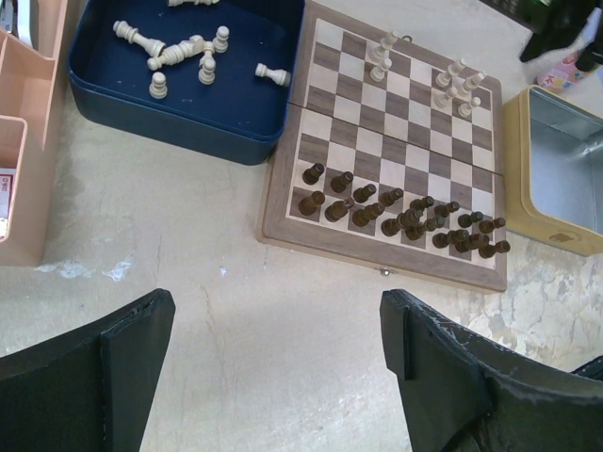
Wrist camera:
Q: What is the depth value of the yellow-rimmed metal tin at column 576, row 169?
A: It's roughly 58.7 cm from the lens.
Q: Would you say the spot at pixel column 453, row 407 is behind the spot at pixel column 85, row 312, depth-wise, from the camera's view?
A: No.
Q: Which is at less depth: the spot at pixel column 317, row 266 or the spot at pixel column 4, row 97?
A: Going with the spot at pixel column 4, row 97.
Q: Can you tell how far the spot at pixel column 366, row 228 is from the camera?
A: 41.0 cm from the camera.
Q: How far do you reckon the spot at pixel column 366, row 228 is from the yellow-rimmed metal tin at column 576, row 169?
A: It's about 39.0 cm.
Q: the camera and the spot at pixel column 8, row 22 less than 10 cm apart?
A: No.
